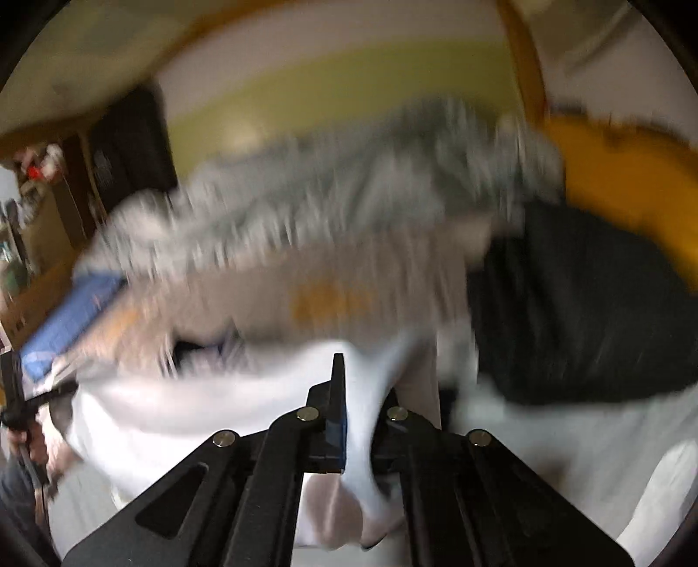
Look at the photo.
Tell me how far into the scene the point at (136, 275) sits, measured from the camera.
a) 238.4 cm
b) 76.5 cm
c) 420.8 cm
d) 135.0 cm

b

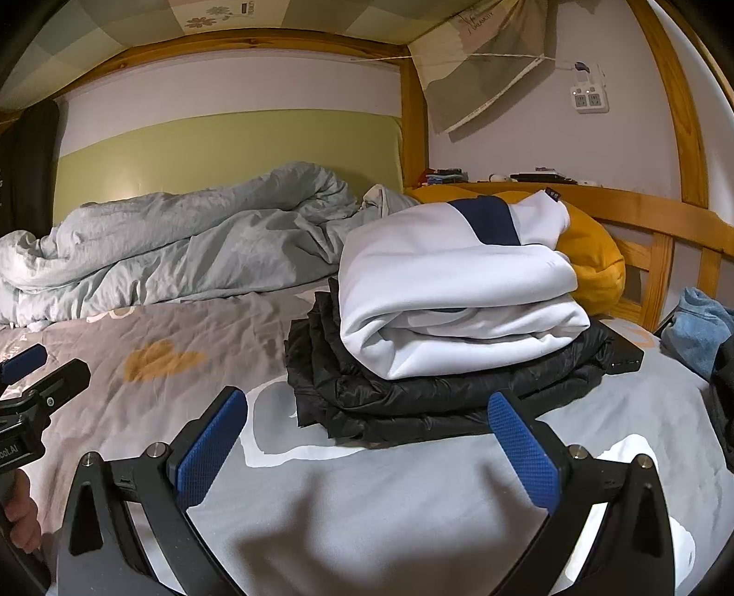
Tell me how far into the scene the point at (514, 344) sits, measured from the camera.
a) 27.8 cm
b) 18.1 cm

b

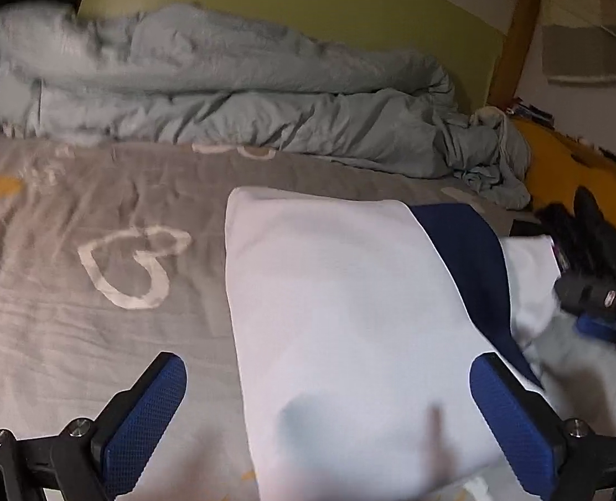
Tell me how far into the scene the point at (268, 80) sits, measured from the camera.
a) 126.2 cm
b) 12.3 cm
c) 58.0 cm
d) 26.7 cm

c

